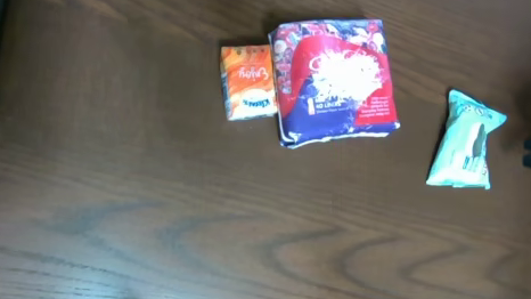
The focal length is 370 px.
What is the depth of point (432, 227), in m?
0.490
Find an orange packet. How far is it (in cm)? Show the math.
Pixel: (246, 63)
Edges: (244, 47), (252, 117)
Size in the image = √((252 − 244)² + (117 − 47)²) = 70 px
True size ≈ 7.4 cm
Depth = focal length × true size / size in the image = 370 × 7.4 / 70 = 39.1 cm
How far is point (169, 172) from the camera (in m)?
0.404
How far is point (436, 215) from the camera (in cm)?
49.1
